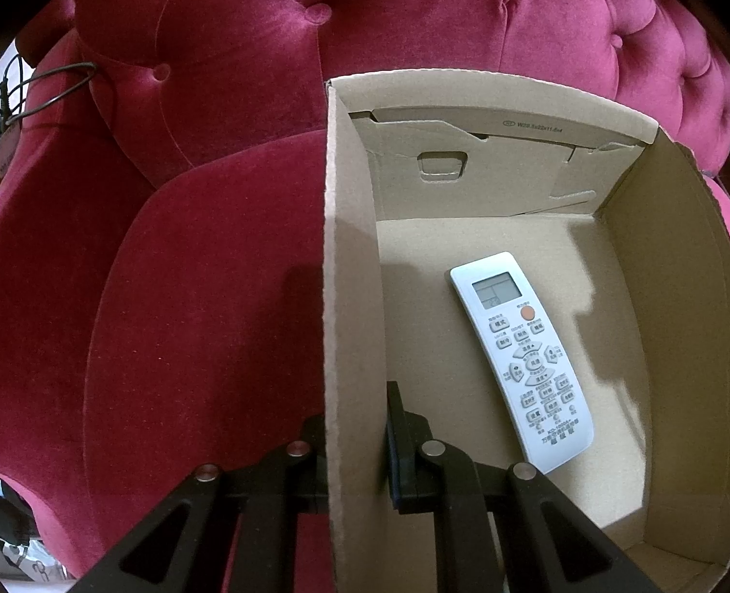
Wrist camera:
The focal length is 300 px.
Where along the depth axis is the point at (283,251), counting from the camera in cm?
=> Somewhere near 21.6 centimetres.
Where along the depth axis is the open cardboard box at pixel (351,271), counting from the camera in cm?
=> Somewhere near 8.6 centimetres.
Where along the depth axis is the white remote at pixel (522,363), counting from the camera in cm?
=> Somewhere near 14.4 centimetres.
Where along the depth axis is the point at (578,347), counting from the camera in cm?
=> Somewhere near 15.9 centimetres.
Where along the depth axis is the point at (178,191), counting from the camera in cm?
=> Somewhere near 28.5 centimetres.
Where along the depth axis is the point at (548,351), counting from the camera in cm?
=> Somewhere near 14.4 centimetres.
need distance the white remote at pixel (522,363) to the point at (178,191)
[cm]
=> Around 37.2 centimetres, point to point.
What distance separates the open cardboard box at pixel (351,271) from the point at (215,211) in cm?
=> It comes to 22.8 centimetres.
